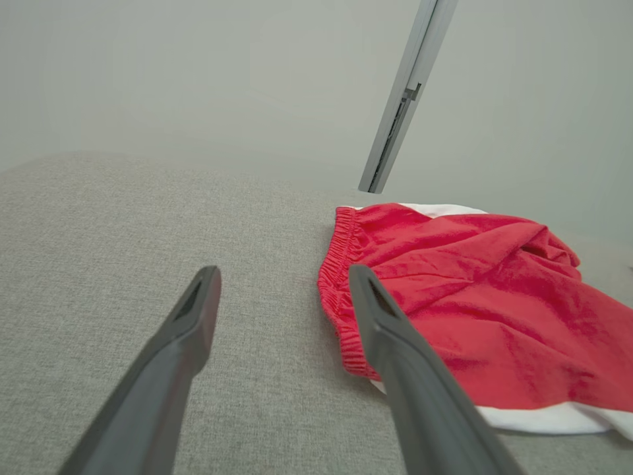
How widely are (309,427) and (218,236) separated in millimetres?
182

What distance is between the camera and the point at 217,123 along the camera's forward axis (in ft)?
2.460

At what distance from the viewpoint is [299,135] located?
781 mm

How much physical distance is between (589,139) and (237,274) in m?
0.993

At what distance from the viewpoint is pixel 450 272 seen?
0.263 m

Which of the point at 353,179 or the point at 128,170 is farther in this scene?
the point at 353,179

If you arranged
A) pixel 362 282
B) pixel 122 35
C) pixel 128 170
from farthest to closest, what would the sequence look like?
1. pixel 122 35
2. pixel 128 170
3. pixel 362 282

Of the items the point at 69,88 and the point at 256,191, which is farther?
the point at 69,88

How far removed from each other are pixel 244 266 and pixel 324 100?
59.1cm

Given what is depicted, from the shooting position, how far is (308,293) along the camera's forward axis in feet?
0.833

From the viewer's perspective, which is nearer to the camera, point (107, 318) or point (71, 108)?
point (107, 318)

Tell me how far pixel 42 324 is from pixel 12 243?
10.1cm

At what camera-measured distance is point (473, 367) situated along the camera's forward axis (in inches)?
8.41

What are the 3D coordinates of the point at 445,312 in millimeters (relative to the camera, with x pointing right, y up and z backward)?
(98, -57, -250)

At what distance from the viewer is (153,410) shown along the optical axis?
0.188ft

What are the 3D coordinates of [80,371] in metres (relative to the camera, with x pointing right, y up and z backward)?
(-0.129, -0.073, -0.162)

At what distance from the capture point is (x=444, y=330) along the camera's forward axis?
22.6 cm

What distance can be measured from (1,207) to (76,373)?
21.9 cm

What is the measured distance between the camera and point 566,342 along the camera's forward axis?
0.243 m

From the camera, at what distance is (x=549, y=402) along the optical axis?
212mm

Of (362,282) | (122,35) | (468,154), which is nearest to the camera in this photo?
(362,282)

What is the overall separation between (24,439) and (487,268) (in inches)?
12.85

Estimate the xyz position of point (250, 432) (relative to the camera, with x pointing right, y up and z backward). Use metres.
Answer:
(-0.034, -0.101, -0.160)
